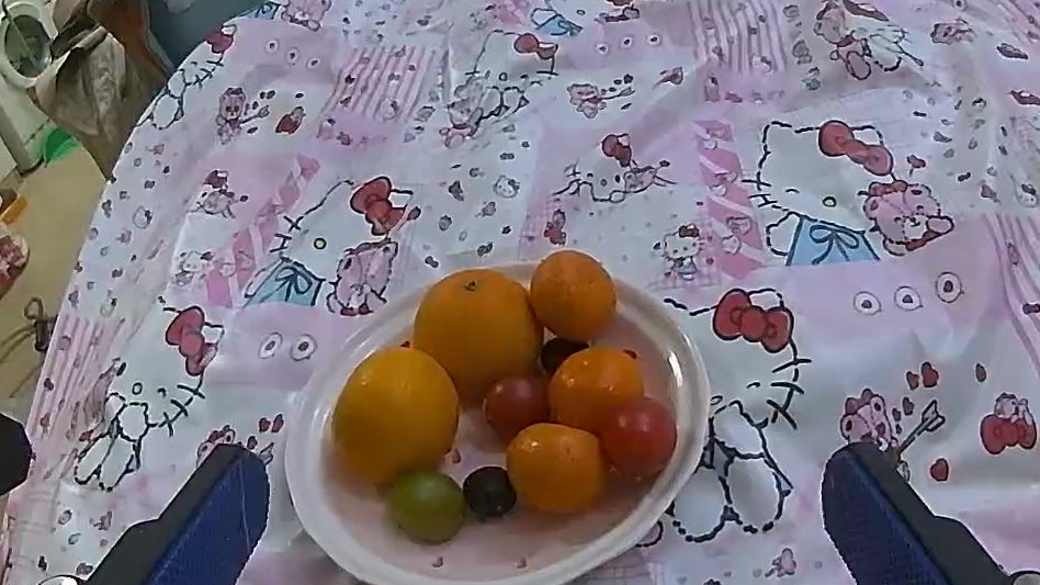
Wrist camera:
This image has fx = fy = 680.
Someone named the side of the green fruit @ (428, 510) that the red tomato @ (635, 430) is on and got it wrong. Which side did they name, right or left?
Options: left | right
left
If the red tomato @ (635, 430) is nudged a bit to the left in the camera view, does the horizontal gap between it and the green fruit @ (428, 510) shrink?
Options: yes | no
yes
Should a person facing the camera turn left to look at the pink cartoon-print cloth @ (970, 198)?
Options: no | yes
yes
